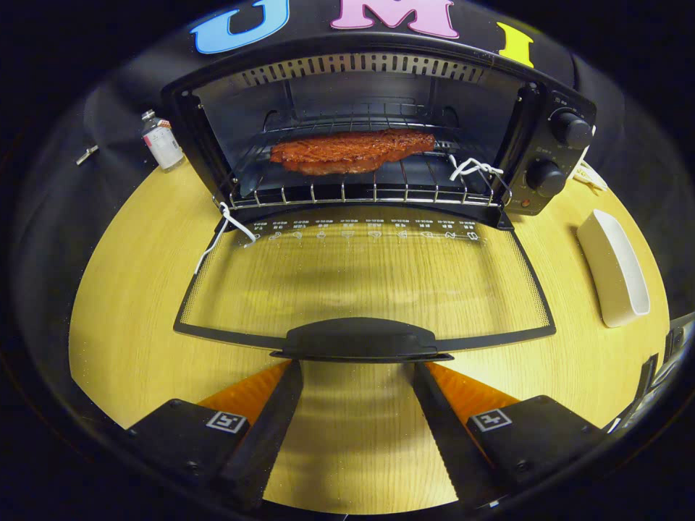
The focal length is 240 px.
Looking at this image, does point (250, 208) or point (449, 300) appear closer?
point (449, 300)

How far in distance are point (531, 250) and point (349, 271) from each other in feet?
0.588

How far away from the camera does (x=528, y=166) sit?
0.446 ft

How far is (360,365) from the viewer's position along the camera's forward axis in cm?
14.6

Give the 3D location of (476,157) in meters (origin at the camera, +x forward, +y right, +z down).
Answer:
(0.188, 0.126, -0.119)

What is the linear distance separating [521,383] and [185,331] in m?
0.277

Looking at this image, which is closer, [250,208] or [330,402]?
[330,402]

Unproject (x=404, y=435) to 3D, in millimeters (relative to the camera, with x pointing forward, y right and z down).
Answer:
(111, 36, 132)

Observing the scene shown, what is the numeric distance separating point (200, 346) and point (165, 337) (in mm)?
49

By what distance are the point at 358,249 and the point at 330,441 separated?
17.5 centimetres

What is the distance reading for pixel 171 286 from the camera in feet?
0.638

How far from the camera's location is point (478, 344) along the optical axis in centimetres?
13.8

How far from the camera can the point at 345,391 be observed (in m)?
0.136

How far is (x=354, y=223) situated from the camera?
0.217 meters

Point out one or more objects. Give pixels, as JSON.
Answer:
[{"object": "small bottle", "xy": [162, 141]}, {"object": "wire rack", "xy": [363, 189]}, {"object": "white oblong dish", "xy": [613, 268]}, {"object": "black toaster oven", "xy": [541, 115]}]

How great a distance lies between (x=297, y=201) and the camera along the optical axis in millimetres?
191

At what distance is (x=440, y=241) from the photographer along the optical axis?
19.7 cm
